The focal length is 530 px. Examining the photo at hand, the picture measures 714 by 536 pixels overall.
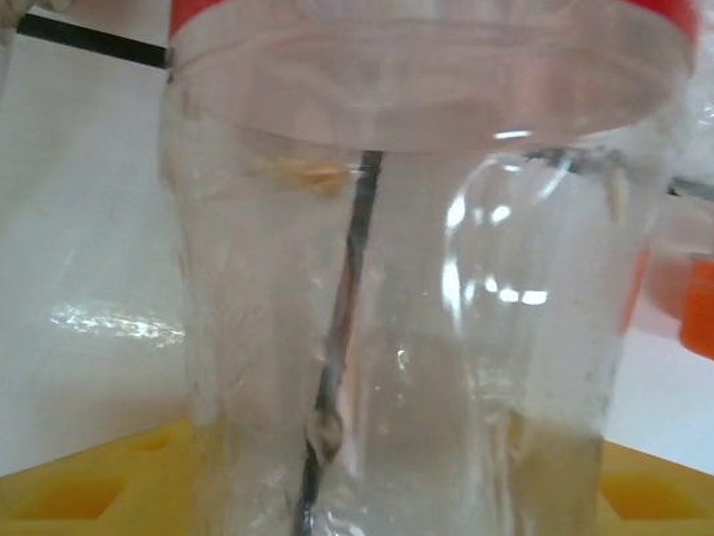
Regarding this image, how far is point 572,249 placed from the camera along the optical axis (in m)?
0.071

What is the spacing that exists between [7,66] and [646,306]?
0.429ft

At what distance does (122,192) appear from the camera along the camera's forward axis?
0.093m

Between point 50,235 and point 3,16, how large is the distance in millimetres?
38

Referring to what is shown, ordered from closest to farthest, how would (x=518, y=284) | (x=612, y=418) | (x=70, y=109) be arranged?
(x=518, y=284) → (x=70, y=109) → (x=612, y=418)

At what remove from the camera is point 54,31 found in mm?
90

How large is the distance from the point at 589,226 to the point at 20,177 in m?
0.092

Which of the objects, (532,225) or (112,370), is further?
(112,370)

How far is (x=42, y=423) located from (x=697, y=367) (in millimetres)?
130

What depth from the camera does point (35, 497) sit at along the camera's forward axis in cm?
6.5

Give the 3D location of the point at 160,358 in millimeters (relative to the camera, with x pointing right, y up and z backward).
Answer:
(-35, -16, -95)

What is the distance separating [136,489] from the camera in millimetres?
67

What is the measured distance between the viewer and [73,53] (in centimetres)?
9.1

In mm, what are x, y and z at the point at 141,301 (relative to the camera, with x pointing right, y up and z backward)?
(-38, -6, -94)

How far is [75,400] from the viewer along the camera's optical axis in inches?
3.64

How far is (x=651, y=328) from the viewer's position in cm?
11.2

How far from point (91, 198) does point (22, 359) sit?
30 mm

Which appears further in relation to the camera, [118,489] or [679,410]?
[679,410]

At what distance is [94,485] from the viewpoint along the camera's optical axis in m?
0.072

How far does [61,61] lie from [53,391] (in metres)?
0.058

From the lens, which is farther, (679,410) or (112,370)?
(679,410)

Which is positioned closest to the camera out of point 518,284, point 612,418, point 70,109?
point 518,284

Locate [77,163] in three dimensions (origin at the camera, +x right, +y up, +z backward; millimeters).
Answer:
(-49, 18, -91)
